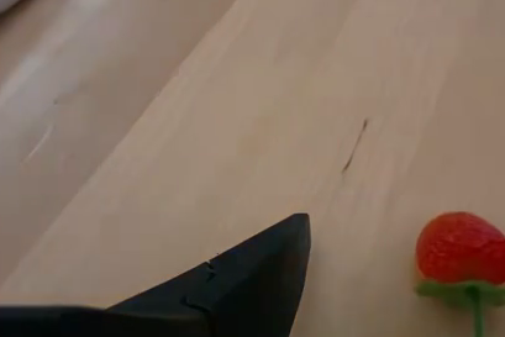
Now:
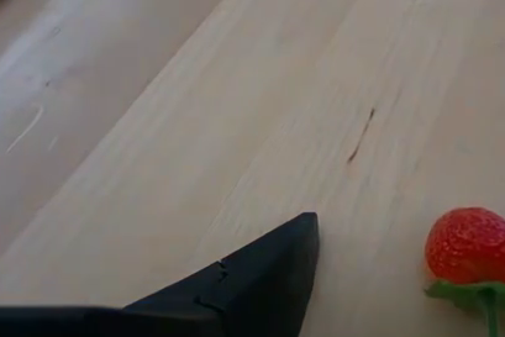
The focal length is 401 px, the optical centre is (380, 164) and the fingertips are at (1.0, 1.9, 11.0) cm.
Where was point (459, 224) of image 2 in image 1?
[446, 227]
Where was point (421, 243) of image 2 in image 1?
[411, 245]
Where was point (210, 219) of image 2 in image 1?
[215, 225]
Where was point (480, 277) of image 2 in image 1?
[466, 276]
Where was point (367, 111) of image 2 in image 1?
[360, 123]
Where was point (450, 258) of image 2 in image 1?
[437, 259]
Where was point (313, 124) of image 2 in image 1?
[309, 135]
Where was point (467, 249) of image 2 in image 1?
[452, 251]
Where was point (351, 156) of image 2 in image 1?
[345, 165]
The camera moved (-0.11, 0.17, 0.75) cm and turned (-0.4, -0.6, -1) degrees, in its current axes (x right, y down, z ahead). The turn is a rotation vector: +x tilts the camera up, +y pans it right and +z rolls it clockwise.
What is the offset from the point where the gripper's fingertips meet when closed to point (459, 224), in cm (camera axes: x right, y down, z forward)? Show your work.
In image 1: (446, 227)
Lens distortion: small
With the camera's turn undone = (446, 227) rotated by (0.4, 0.6, 1) degrees = (449, 225)
Disparity in x = 449 − 459 = -10 px
Pixels from centre = 449 − 380 = 69 px
Depth = (focal length × move right − pixels from centre × move ahead) ÷ disparity = (401 × (-0.11) − 69 × 0.75) ÷ (-10) = (-44.11 − 51.75) ÷ (-10) = -95.86 ÷ (-10) = 9.6 cm
Right of the camera = (x − centre x) × depth ÷ focal length = (459 − 380) × 9.6 ÷ 401 = 1.9 cm
Down from the camera = (y − centre y) × depth ÷ focal length = (224 − 164) × 9.6 ÷ 401 = 1.4 cm
Offset = (right, down, depth) − fingertips = (1.9, 1.4, 9.6) − (1.0, 1.9, 11.0) = (0.9, -0.5, -1.4) cm
Between the fingers? yes
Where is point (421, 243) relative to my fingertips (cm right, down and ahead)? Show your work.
In image 1: (411, 245)
Lens distortion: small
With the camera's turn undone = (411, 245) rotated by (0.4, 0.6, 1) degrees = (414, 243)
Disparity in x = 414 − 421 = -7 px, too small to triangulate
Estimated depth ≈ 10.8 cm
Right of the camera = (x − centre x) × depth ÷ focal length = (421 − 380) × 10.8 ÷ 401 = 1.1 cm
Down from the camera = (y − centre y) × depth ÷ focal length = (243 − 164) × 10.8 ÷ 401 = 2.1 cm
Offset = (right, down, depth) − fingertips = (1.1, 2.1, 10.8) − (1.0, 1.9, 11.0) = (0.1, 0.2, -0.2) cm
Between the fingers? yes
